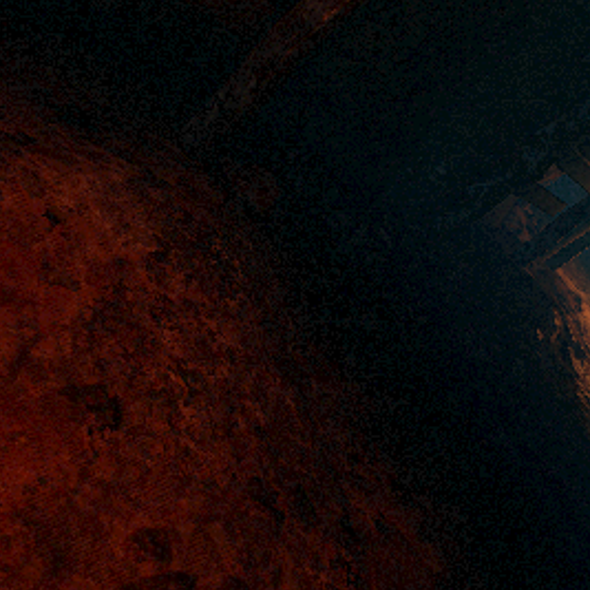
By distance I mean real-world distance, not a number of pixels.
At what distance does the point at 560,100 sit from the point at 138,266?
5.32m

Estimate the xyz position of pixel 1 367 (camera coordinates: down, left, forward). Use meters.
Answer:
(0.24, 1.00, 2.56)

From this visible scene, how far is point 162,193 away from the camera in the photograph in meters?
3.69

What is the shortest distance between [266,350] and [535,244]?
644cm

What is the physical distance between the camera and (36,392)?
260 centimetres

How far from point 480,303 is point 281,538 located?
454cm

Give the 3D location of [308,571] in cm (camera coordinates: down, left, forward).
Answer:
(107, -6, 289)

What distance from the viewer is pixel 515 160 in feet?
21.5

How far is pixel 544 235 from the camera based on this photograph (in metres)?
9.05

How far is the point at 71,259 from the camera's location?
305cm

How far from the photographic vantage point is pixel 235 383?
10.9 ft

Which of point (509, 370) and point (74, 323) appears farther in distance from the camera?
point (509, 370)

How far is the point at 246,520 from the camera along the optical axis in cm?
290

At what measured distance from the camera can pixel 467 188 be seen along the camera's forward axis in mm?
6776

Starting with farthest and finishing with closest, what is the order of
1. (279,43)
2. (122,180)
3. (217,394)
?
(279,43) > (122,180) > (217,394)

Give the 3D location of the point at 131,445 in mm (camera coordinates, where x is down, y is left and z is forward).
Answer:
(538, 590, 2718)

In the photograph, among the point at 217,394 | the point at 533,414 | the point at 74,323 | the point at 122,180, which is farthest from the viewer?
the point at 533,414

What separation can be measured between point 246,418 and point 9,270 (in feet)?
3.91

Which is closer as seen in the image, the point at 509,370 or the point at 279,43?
the point at 279,43

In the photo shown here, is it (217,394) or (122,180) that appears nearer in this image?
(217,394)

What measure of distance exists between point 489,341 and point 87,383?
15.1 feet

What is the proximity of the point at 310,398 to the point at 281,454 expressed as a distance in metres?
0.52

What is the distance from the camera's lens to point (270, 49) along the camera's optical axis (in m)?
3.88
